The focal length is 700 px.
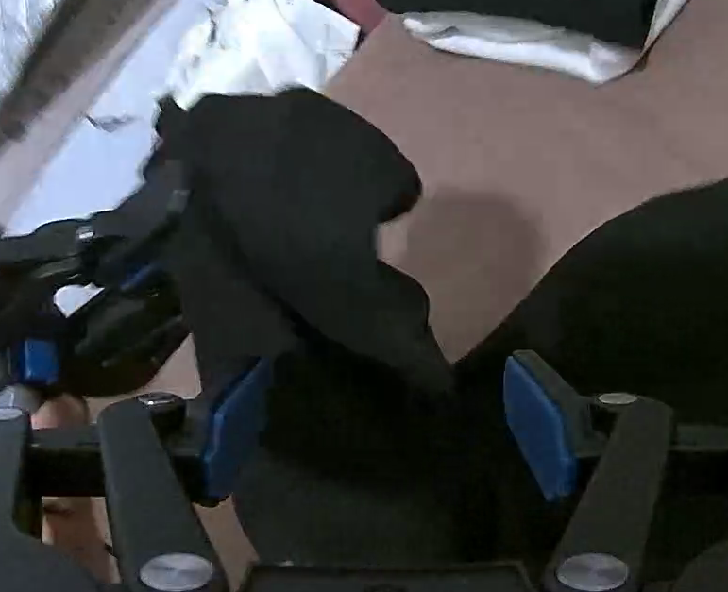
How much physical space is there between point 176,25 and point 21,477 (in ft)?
3.33

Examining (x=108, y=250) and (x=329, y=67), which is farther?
(x=329, y=67)

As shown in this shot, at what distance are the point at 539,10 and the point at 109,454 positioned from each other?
0.37 meters

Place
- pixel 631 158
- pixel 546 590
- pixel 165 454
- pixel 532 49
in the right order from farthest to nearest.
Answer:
pixel 532 49 > pixel 631 158 > pixel 165 454 > pixel 546 590

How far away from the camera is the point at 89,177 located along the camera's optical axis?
1.05 m

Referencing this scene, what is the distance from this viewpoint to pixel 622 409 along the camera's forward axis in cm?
9.7

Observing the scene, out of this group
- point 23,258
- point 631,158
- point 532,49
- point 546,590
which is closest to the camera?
point 546,590

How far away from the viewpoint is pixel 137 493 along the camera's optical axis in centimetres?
7.5

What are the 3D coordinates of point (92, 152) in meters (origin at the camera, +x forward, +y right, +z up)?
(1.027, -0.426, 0.216)

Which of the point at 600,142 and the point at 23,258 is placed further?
the point at 600,142

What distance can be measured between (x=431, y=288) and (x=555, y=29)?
17.5 cm

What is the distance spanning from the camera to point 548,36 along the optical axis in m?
0.41

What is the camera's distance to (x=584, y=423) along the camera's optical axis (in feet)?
0.33

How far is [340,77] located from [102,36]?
467 millimetres

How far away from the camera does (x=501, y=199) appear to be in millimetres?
408

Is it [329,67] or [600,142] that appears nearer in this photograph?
[600,142]

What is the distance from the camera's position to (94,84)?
38.70 inches

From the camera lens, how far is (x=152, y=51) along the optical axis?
980 mm

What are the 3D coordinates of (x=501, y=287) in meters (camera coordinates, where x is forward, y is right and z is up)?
(0.369, 0.073, 0.004)

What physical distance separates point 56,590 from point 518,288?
0.32 m

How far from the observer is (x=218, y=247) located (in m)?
0.18

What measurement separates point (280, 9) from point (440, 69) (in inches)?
10.19

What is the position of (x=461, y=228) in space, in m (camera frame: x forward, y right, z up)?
(0.421, 0.058, 0.041)
